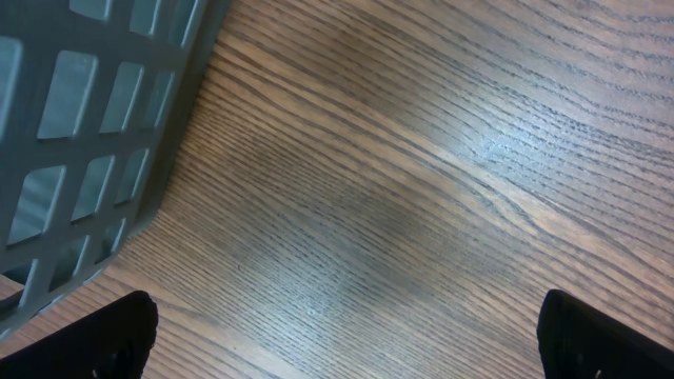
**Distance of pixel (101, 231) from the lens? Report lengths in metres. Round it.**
0.15

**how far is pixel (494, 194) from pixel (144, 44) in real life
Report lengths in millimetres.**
170

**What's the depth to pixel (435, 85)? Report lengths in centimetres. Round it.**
17

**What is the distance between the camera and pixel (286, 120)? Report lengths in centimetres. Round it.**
19

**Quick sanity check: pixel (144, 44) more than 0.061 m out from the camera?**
yes

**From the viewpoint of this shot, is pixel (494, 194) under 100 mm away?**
no

